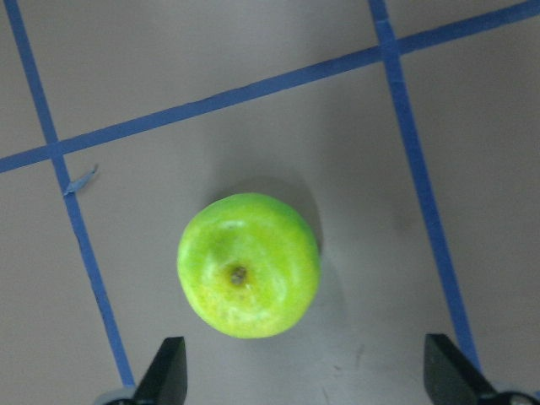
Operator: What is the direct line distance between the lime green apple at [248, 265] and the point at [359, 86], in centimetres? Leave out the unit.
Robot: 12.9
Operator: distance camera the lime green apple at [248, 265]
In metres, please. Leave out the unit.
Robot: 0.214
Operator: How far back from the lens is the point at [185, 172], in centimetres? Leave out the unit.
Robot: 26.2
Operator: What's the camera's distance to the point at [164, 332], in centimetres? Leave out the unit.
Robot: 27.8
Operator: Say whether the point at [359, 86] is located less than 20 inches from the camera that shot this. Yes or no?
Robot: yes
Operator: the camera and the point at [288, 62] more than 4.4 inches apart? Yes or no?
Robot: yes
